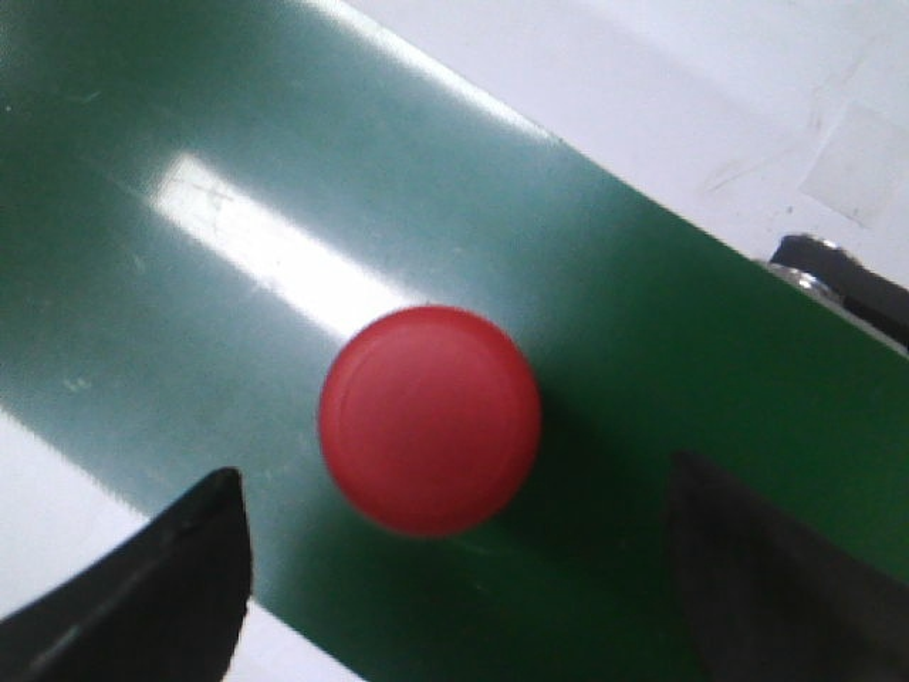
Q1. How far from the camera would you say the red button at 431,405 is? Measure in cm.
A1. 11.7cm

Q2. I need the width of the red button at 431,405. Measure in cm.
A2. 3.8cm

